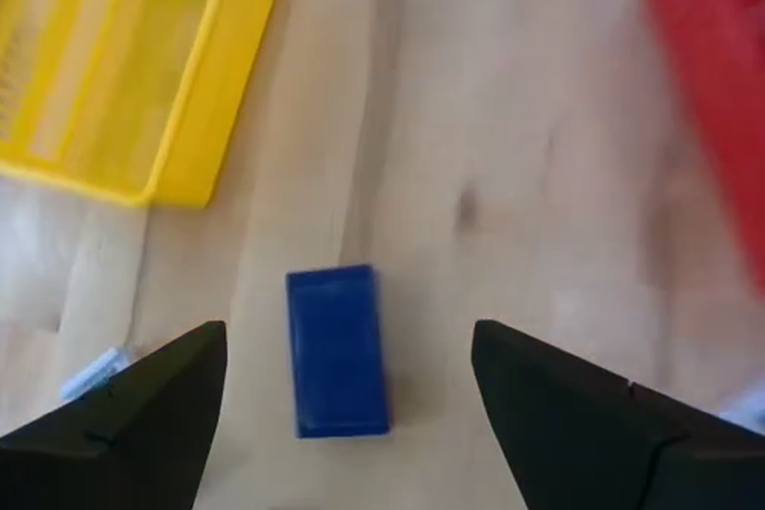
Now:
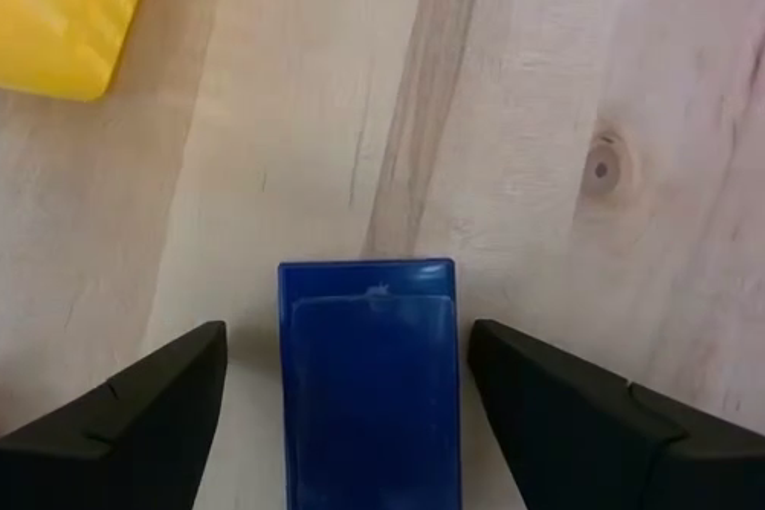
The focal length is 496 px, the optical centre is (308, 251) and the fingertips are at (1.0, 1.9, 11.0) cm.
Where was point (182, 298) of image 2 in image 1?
[247, 305]
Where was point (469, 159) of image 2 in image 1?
[392, 215]
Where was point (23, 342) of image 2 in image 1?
[167, 333]
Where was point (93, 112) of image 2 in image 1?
[202, 215]
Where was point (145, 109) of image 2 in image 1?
[226, 210]
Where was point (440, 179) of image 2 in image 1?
[377, 226]
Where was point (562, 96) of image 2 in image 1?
[441, 176]
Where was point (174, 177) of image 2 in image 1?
[242, 242]
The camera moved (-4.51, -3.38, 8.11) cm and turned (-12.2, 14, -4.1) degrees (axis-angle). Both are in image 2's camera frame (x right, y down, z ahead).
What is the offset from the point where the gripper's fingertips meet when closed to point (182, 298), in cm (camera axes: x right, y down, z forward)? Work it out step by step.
In image 1: (247, 305)
Lens distortion: small
With the camera's turn undone = (247, 305) rotated by (12.2, -14, 4.1) degrees = (117, 189)
Parallax in y = 189 - 298 = -109 px
Pixels from centre = 189 - 251 = -62 px
Depth = (focal length * move down - pixels from centre * move ahead) / parallax = (496 * (-3.38) - (-62) * 8.11) / (-109) = (-1676.48 - (-502.82)) / (-109) = -1173.66 / (-109) = 10.8 cm
Right of the camera = (x - centre x) * depth / focal length = (182 - 308) * 10.8 / 496 = -2.7 cm
Down from the camera = (y - centre y) * depth / focal length = (298 - 251) * 10.8 / 496 = 1.0 cm
From the fingertips = (right, down, depth) - fingertips = (-2.7, 1.0, 10.8) - (1.0, 1.9, 11.0) = (-3.7, -0.9, -0.2) cm
Between the fingers? maybe
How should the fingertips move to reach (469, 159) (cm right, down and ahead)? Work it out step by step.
In image 1: (392, 215)
Lens distortion: small
With the camera's turn undone = (392, 215) rotated by (12.2, -14, 4.1) degrees = (277, 108)
Parallax in x = 277 - 469 = -192 px
Pixels from centre = 277 - 308 = -31 px
Depth = (focal length * move right - pixels from centre * move ahead) / parallax = (496 * (-4.51) - (-31) * 8.11) / (-192) = (-2236.96 - (-251.41)) / (-192) = -1985.55 / (-192) = 10.3 cm
Right of the camera = (x - centre x) * depth / focal length = (469 - 308) * 10.3 / 496 = 3.3 cm
Down from the camera = (y - centre y) * depth / focal length = (159 - 251) * 10.3 / 496 = -1.9 cm
From the fingertips = (right, down, depth) - fingertips = (3.3, -1.9, 10.3) - (1.0, 1.9, 11.0) = (2.3, -3.8, -0.7) cm
Between the fingers? no
